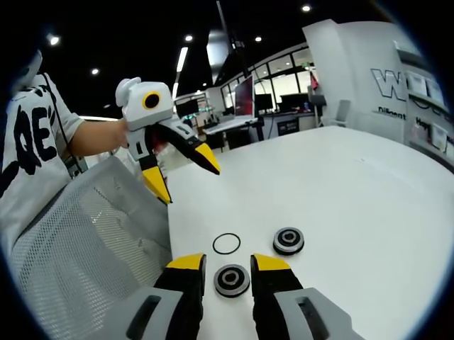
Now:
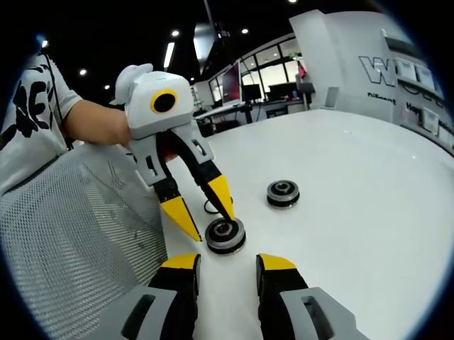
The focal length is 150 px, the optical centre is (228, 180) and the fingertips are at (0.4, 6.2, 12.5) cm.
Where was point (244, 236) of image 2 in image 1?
[248, 284]
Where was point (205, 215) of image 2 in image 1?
[214, 256]
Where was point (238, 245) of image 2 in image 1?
[243, 291]
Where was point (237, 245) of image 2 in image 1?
[242, 291]
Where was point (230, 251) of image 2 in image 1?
[235, 296]
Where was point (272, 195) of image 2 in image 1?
[278, 246]
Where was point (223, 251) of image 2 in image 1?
[230, 296]
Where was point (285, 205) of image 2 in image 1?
[290, 254]
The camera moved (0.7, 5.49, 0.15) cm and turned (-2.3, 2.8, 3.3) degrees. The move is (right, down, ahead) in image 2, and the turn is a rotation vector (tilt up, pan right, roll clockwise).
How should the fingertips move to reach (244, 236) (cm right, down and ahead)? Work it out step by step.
In image 1: (248, 284)
Lens distortion: too large to triangulate
Estimated depth ≈ 14.5 cm
Right of the camera ≈ 1.6 cm
Down from the camera ≈ 5.8 cm
Offset = (right, down, depth) − fingertips = (1.6, 5.8, 14.5) − (0.4, 6.2, 12.5) = (1.2, -0.4, 2.0) cm
If I closed now, would that point be between the fingertips? no
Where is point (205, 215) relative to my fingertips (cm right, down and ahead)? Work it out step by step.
In image 1: (214, 256)
Lens distortion: too large to triangulate
Estimated depth ≈ 20.2 cm
Right of the camera ≈ -3.2 cm
Down from the camera ≈ 4.9 cm
Offset = (right, down, depth) − fingertips = (-3.2, 4.9, 20.2) − (0.4, 6.2, 12.5) = (-3.6, -1.3, 7.7) cm
If I closed now, would that point be between the fingertips? no
